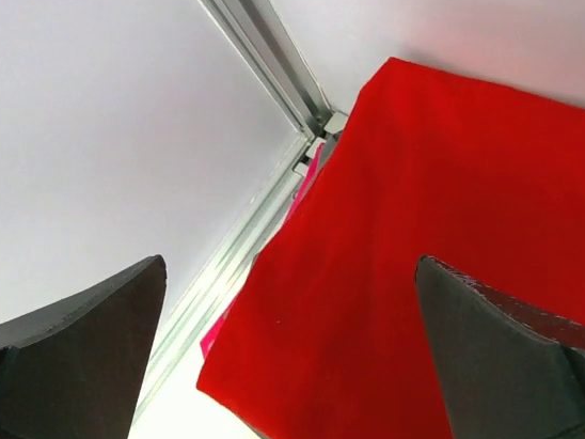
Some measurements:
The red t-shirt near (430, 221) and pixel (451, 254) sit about 2.0 centimetres from each other.
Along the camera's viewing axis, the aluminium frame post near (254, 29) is 29.5 centimetres out.
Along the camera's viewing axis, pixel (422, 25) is 20.9 centimetres out.
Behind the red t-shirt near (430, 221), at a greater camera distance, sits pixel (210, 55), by 8.5 centimetres.
